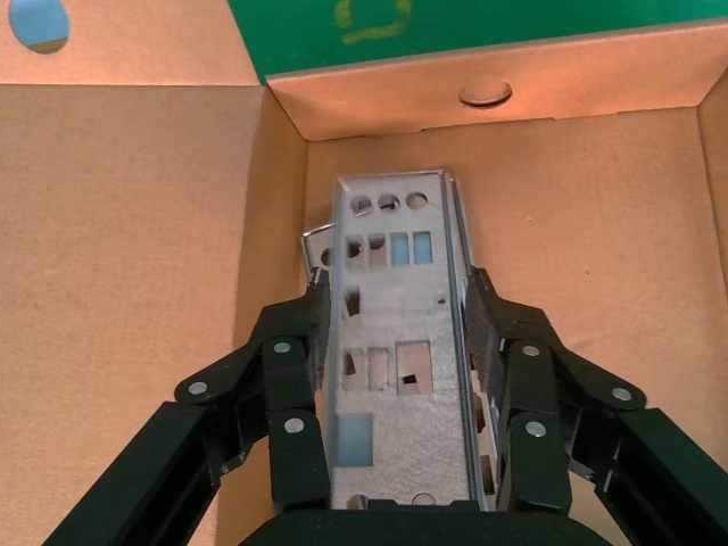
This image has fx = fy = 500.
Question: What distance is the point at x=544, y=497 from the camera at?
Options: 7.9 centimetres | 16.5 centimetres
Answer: 7.9 centimetres

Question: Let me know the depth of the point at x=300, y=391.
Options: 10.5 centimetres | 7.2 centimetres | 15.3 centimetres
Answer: 10.5 centimetres

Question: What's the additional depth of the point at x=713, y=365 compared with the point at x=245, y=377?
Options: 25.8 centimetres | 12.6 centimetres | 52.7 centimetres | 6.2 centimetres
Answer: 12.6 centimetres

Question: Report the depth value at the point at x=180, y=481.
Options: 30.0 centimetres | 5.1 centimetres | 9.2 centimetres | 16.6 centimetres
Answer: 9.2 centimetres

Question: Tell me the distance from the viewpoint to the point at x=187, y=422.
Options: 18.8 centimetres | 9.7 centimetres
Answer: 9.7 centimetres

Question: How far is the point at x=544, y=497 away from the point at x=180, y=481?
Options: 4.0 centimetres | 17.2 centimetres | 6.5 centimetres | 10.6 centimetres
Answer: 6.5 centimetres

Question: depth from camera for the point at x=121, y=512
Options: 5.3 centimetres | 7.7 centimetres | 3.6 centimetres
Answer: 7.7 centimetres

